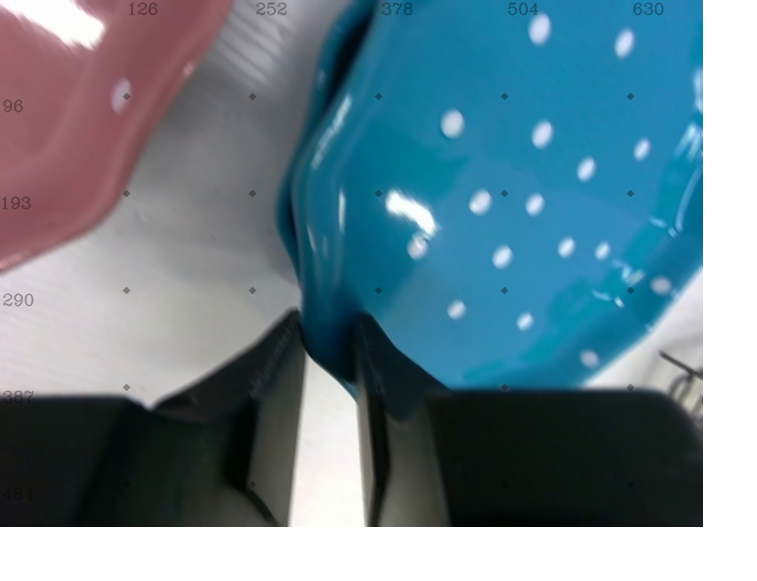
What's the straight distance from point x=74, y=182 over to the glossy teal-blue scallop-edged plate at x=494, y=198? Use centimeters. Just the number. 13.0
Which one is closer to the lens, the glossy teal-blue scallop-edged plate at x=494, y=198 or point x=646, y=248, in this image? glossy teal-blue scallop-edged plate at x=494, y=198
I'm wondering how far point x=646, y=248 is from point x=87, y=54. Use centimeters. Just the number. 23.1
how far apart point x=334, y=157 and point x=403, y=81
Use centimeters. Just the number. 3.1
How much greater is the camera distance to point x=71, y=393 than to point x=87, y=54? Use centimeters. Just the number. 4.9
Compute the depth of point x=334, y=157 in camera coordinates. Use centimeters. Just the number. 12.6
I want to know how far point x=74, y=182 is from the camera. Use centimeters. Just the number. 8.9
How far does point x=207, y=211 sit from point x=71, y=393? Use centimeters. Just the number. 8.8
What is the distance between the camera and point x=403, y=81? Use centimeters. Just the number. 12.6
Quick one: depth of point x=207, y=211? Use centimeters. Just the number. 14.2
